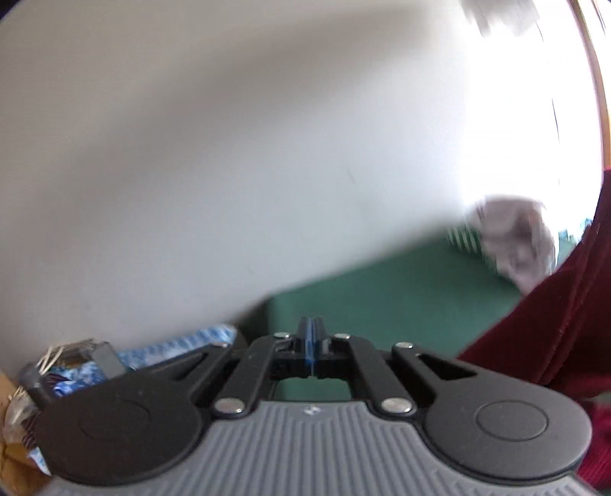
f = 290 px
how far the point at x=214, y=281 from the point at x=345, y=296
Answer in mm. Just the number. 329
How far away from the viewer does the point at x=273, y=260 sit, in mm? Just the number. 702
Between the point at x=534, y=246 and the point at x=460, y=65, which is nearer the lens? point at x=534, y=246
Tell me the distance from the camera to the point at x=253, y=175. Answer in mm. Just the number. 622
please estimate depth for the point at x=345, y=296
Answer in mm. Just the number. 626
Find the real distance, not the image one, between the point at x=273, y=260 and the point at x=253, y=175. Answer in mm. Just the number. 212
